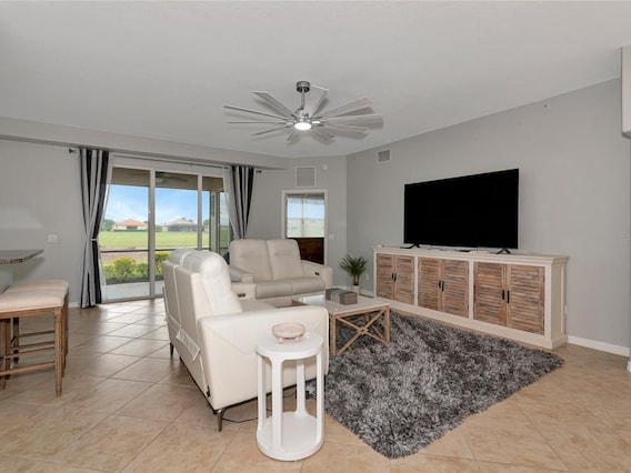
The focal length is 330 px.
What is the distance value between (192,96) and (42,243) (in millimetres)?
3435

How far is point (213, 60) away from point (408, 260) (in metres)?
3.50

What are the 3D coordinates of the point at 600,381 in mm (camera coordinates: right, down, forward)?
(2282, 1161, 2703)

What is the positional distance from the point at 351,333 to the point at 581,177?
2945 mm

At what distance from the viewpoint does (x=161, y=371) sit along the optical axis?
2859mm

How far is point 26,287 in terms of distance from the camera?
2.78m

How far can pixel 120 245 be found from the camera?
5.59 metres

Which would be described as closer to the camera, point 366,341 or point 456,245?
point 366,341

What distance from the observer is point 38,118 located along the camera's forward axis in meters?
4.38

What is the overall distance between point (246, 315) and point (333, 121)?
7.40 feet

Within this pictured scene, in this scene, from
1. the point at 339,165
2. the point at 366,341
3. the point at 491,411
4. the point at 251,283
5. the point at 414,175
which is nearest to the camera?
the point at 491,411

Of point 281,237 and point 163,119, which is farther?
point 281,237

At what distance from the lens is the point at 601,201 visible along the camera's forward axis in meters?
3.40

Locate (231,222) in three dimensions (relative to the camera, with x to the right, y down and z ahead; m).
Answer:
(-1.66, -0.27, 6.56)

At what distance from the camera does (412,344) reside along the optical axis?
340 cm

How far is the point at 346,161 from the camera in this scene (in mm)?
6677

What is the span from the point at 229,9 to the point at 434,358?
3.22 meters

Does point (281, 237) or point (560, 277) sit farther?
point (281, 237)

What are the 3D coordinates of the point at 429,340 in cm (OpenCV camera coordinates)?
(120, 110, 355)

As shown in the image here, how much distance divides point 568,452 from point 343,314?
5.77 ft

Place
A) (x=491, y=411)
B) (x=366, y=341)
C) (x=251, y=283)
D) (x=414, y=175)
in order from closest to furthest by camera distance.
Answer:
1. (x=491, y=411)
2. (x=366, y=341)
3. (x=251, y=283)
4. (x=414, y=175)

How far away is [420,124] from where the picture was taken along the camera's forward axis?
4.75 meters

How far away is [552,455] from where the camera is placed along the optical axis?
1812 mm
